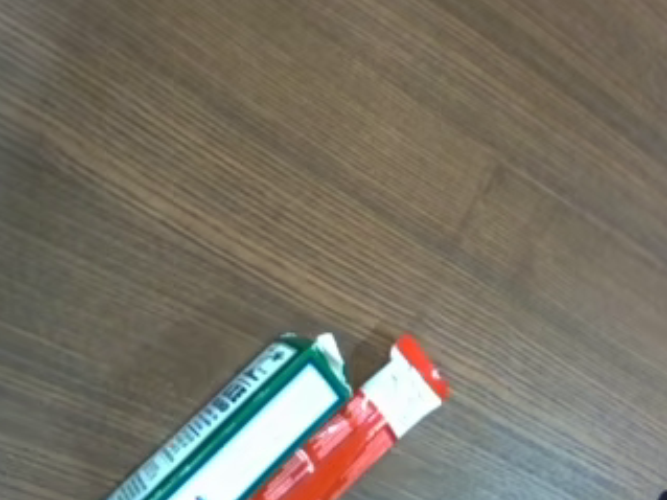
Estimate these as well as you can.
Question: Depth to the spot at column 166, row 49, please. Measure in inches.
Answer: About 10.0 inches.

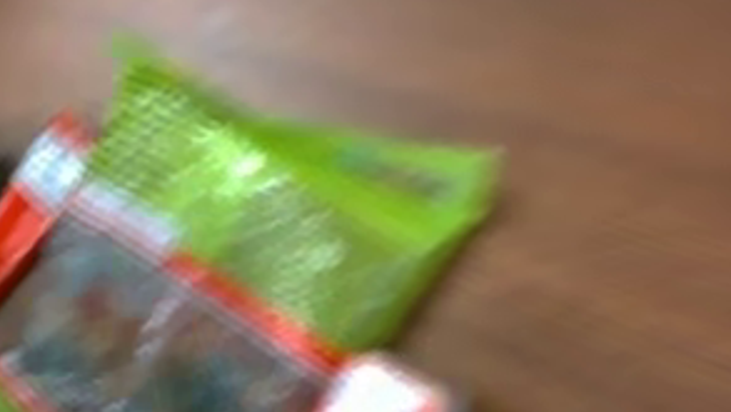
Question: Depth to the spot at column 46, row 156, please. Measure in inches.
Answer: About 12.3 inches.

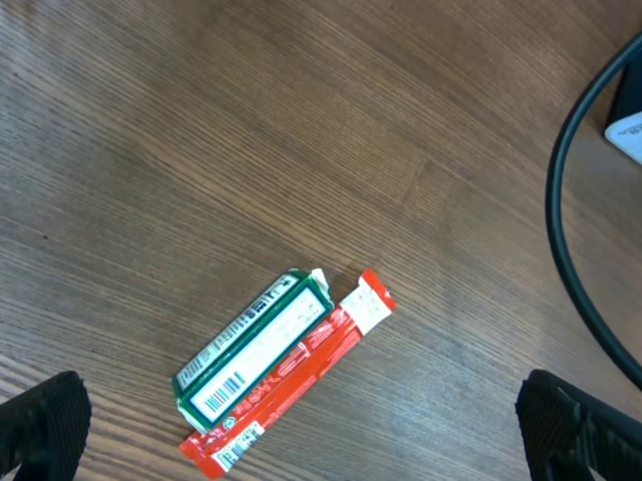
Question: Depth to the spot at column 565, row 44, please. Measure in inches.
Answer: About 14.0 inches.

